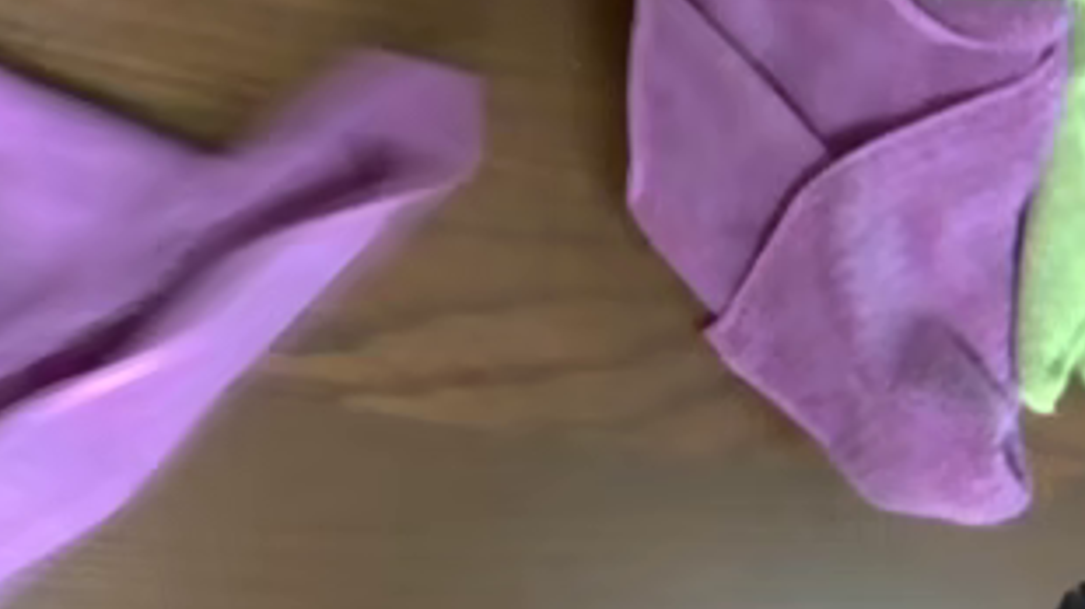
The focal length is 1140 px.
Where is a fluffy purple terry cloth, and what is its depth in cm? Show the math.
Location: (838, 99)
Edges: (630, 151), (1031, 186)
Size in pixels = √((1031 - 630)² + (186 - 151)²) = 403 px
Actual size ≈ 14.2 cm
Depth = focal length × actual size / size in pixels = 1140 × 14.2 / 403 = 40.2 cm
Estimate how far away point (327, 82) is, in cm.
33.7
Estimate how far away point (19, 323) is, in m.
0.302
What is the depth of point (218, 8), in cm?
32.3
